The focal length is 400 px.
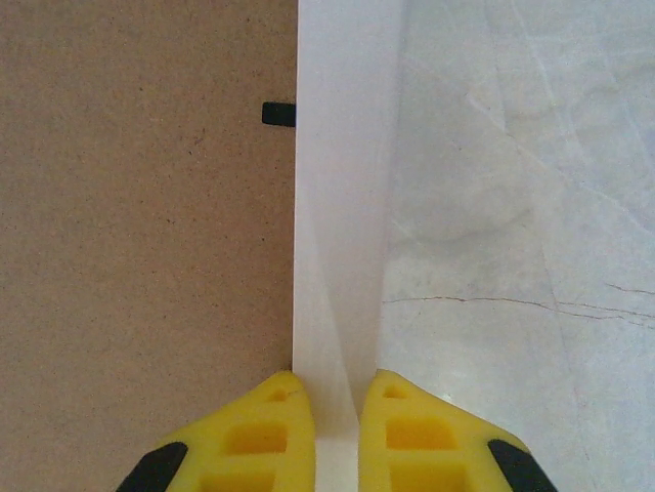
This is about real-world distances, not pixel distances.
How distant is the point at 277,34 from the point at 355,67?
0.095ft

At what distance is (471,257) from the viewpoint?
10.0 centimetres

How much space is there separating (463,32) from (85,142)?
0.100m

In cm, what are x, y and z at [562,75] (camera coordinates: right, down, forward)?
(5.1, -3.7, 8.5)

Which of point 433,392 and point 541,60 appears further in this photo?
point 433,392

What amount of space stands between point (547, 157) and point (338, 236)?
52 mm

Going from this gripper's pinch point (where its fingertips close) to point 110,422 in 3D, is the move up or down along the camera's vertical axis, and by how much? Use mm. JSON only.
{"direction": "down", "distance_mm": 25}

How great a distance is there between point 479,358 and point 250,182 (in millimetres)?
76

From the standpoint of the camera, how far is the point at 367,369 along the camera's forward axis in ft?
0.284

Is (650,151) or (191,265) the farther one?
(191,265)

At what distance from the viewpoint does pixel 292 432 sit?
0.225ft

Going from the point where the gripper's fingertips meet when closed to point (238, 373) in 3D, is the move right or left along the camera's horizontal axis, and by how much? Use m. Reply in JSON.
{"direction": "left", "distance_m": 0.027}

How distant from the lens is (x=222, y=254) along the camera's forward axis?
0.365 ft

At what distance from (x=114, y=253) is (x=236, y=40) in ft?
0.227

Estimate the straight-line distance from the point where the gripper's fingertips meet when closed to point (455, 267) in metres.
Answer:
0.045

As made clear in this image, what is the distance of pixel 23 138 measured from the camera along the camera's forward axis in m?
0.112

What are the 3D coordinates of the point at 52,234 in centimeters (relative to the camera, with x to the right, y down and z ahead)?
(-8.1, -0.4, 11.9)

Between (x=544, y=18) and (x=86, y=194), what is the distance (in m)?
0.122

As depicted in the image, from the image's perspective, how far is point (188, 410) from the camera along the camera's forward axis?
12.9 cm

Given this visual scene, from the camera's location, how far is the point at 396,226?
101 millimetres

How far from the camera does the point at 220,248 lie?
4.36 inches

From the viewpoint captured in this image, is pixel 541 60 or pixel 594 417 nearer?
pixel 541 60

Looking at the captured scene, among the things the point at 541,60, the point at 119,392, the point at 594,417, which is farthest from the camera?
the point at 119,392

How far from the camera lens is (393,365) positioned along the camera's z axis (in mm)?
112

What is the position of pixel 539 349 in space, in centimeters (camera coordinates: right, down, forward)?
(5.6, 2.6, 10.3)

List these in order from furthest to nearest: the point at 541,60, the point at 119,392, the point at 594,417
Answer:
the point at 119,392
the point at 594,417
the point at 541,60

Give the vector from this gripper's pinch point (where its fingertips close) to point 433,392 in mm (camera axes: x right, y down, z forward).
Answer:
(29, 5, 19)
